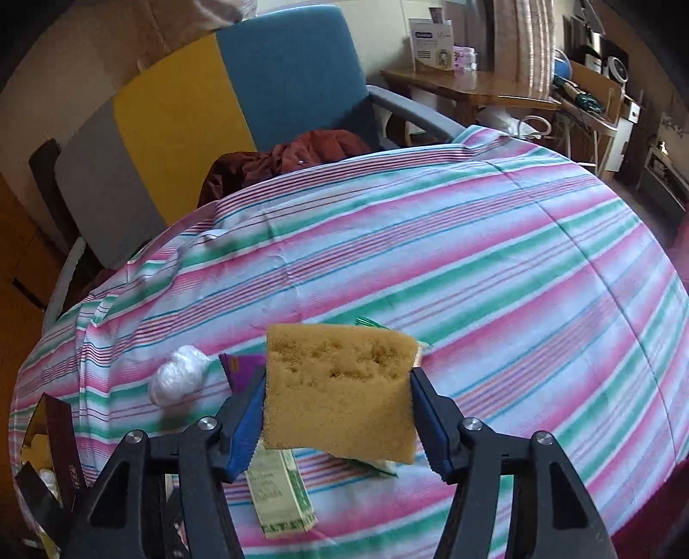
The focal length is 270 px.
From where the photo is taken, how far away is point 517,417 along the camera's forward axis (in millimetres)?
153

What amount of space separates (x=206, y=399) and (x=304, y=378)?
156 mm

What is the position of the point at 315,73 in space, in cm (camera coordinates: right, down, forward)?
(-6.6, -64.1, 53.9)

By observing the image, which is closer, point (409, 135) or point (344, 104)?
point (344, 104)

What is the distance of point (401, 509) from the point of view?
13.7 cm

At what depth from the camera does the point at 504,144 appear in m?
0.357

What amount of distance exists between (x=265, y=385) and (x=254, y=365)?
89 mm

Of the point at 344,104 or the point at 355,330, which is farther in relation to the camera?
the point at 344,104

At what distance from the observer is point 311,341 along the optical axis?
11.0 cm

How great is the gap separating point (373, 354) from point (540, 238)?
26.8cm

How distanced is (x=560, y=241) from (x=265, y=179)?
18.49 inches

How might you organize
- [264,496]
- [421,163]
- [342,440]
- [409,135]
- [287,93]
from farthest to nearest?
[409,135] > [287,93] > [421,163] > [264,496] > [342,440]

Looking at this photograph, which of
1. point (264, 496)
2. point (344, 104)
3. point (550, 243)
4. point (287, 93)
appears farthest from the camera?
point (344, 104)

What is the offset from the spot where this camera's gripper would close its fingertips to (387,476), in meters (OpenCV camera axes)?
(0.033, 0.087, 0.024)

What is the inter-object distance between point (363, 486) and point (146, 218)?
94.0 centimetres

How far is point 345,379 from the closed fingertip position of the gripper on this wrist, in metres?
0.024

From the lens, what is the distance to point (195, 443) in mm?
63

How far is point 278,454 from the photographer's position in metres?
0.148

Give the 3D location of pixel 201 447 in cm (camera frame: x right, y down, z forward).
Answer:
(-4.0, 4.4, 6.2)

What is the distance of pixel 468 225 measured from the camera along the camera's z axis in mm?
259

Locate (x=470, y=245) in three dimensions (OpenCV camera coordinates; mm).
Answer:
(136, -56, 244)

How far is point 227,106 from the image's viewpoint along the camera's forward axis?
1.778 ft

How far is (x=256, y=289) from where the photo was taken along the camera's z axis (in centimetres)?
26.2

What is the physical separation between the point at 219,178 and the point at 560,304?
587 mm

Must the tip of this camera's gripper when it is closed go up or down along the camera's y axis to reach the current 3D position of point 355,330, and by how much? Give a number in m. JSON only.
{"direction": "up", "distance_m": 0.024}

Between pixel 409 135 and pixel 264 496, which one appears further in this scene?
pixel 409 135

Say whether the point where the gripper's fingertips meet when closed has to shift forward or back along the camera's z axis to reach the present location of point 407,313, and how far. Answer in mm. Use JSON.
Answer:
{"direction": "forward", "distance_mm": 90}
